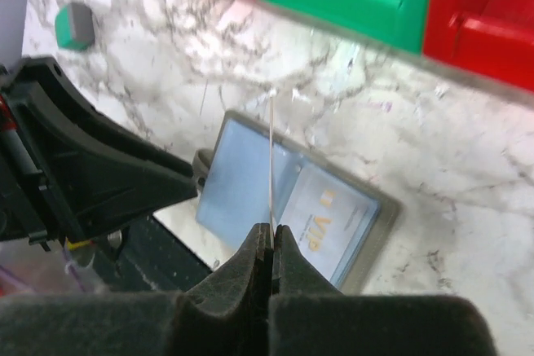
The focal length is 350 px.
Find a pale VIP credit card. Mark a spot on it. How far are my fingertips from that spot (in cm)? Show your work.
Where the fingertips would meet: pixel (274, 232), depth ~ 14.9 cm
Pale VIP credit card: pixel (327, 206), depth ~ 24.2 cm
Ahead = object depth - fingertip depth = 24.2 - 14.9 = 9.3 cm
Right of the fingertips ~ 3.2 cm
Down from the fingertips ~ -0.6 cm
Straight-line distance = sqrt(ahead**2 + right**2 + down**2) = sqrt(9.3**2 + 3.2**2 + (-0.6)**2) = 9.9 cm
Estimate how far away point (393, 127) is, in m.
0.222
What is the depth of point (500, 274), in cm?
19.5
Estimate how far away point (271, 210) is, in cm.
26.3
